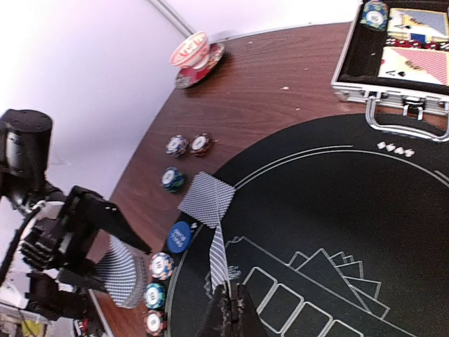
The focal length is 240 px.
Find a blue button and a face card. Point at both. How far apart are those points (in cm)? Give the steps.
Blue button: pixel (179, 236), depth ≈ 33.4 cm
Face card: pixel (412, 67), depth ≈ 20.6 cm
Difference across the image ≈ 36.3 cm
Depth difference = 33.4 - 20.6 = 12.8 cm
Straight-line distance = sqrt(difference across the image^2 + depth difference^2) = sqrt(36.3^2 + 12.8^2) = 38.5 cm
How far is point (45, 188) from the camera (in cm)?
21.7
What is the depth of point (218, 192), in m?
0.33
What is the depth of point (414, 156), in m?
0.19
